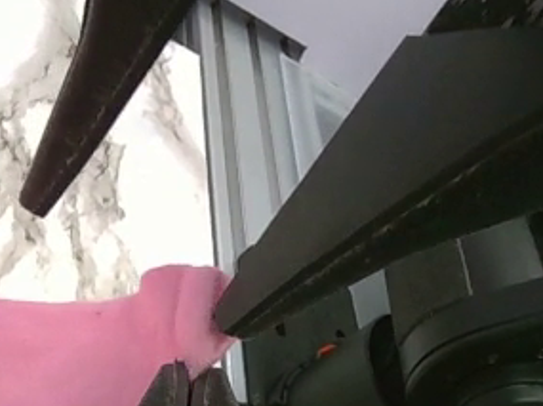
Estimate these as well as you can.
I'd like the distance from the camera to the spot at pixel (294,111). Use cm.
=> 50.1 centimetres
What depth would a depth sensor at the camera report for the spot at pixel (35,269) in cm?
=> 28.7 centimetres
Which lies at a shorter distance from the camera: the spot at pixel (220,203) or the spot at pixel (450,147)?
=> the spot at pixel (450,147)
